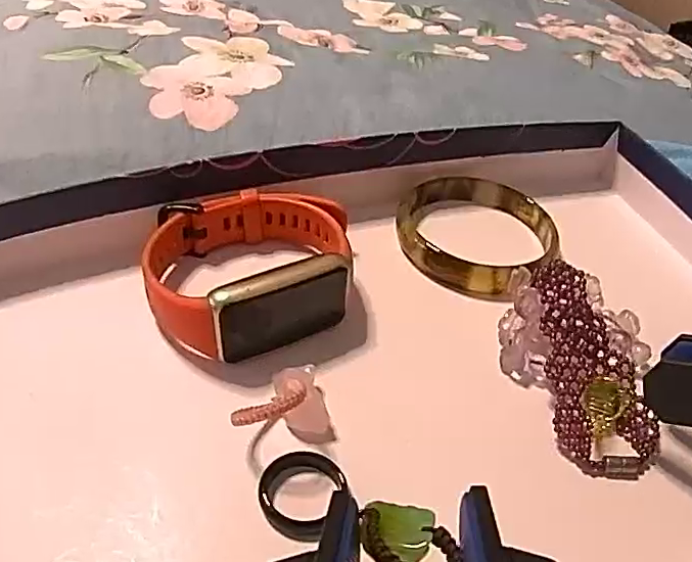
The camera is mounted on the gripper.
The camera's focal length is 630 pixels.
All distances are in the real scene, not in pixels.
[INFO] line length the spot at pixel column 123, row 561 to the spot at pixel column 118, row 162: 29.1 cm
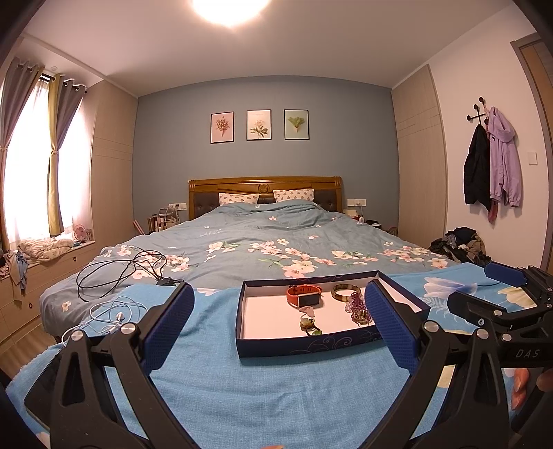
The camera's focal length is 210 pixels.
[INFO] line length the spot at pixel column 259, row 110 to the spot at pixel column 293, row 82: 58.5 cm
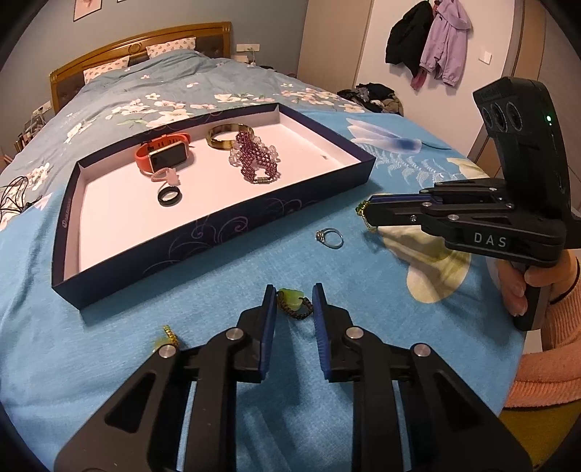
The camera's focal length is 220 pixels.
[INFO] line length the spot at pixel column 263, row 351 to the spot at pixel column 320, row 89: 110.1 cm
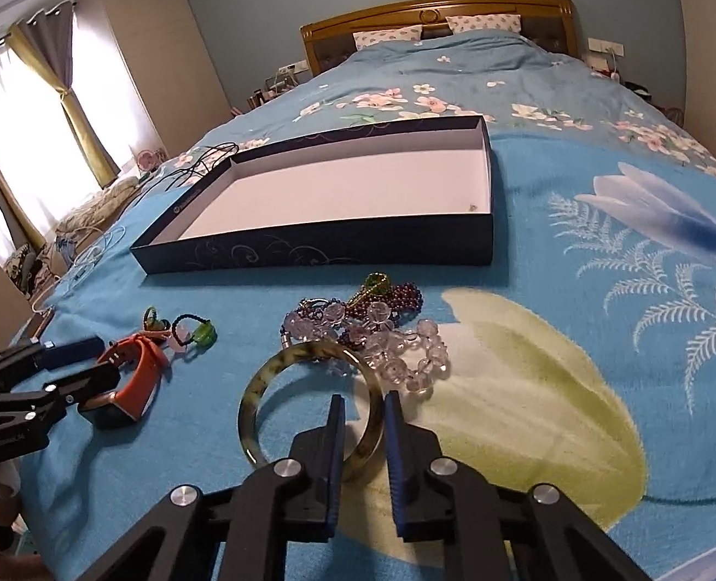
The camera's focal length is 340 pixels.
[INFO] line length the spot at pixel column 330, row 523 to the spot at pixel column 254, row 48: 298.6 cm
